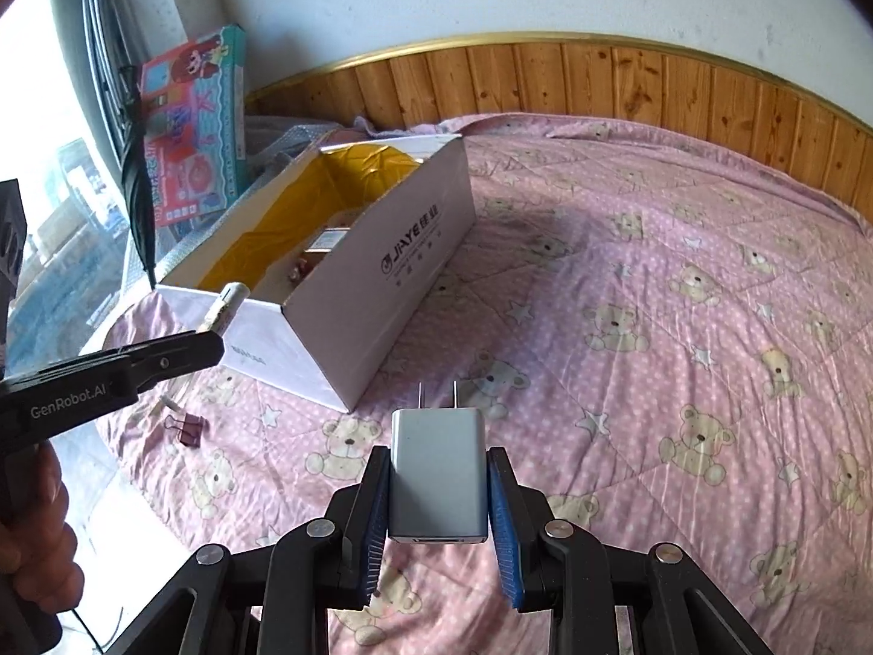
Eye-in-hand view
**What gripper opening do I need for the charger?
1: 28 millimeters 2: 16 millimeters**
1: 28 millimeters

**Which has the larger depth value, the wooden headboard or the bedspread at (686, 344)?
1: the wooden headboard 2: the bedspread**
1: the wooden headboard

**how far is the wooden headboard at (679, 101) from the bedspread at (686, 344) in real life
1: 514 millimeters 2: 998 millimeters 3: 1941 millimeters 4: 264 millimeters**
1: 514 millimeters

